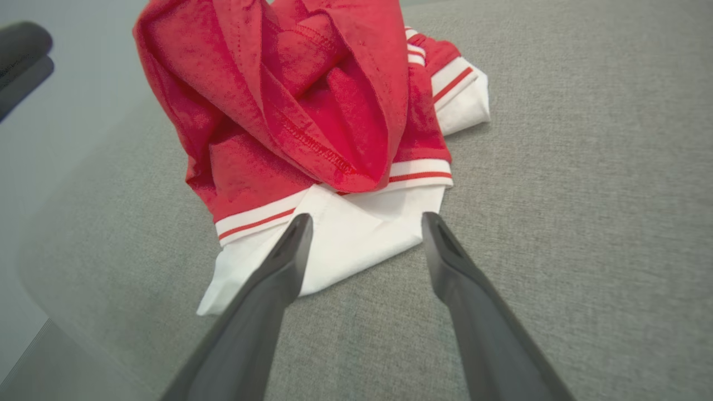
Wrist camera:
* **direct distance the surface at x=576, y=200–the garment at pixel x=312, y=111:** 15.1 centimetres
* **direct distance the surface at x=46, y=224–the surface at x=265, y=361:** 42.2 centimetres
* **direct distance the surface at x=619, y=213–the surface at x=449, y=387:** 11.4 centimetres
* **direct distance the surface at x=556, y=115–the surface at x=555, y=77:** 3.9 centimetres
